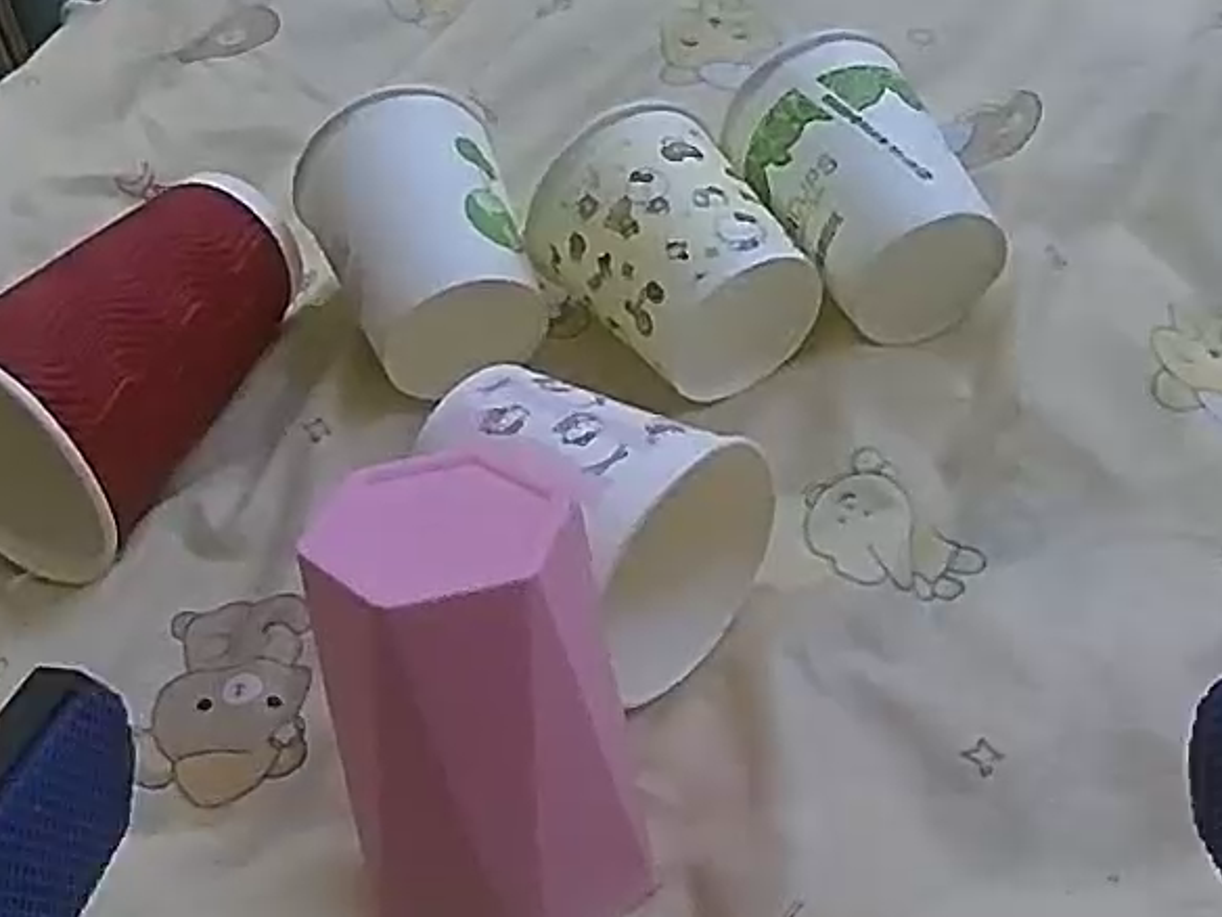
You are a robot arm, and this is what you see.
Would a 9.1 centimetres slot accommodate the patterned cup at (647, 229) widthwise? yes
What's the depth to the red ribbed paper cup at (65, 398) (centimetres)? The depth is 32.4 centimetres.
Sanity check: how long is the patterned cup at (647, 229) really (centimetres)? It's 9.1 centimetres long.
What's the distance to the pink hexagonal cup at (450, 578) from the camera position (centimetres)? Around 21.6 centimetres.
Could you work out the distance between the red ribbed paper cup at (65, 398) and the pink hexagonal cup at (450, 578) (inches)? 6.5 inches or so.
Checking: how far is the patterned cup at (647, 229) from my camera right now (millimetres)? Maybe 366 millimetres.
